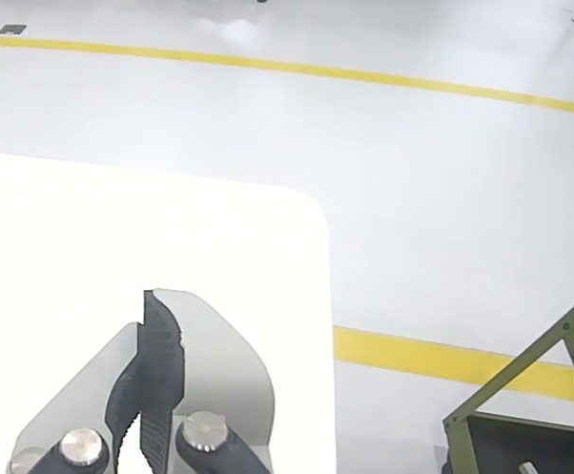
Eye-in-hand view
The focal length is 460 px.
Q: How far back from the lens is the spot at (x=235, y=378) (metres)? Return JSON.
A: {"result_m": 0.096}
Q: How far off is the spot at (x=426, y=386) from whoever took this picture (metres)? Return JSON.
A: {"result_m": 1.103}
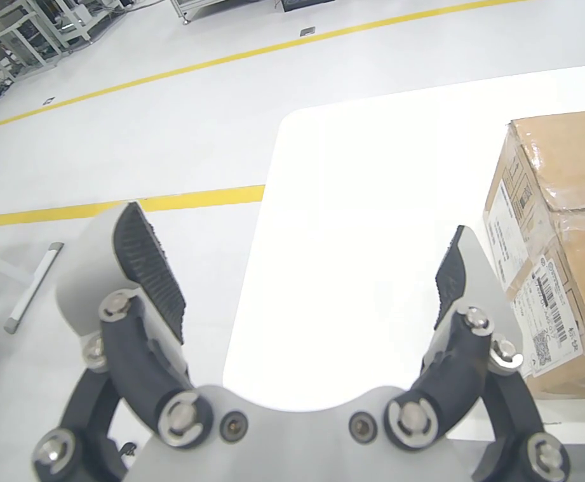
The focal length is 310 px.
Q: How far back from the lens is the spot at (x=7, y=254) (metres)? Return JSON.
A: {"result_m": 1.745}
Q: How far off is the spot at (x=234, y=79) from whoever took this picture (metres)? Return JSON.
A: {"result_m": 2.079}
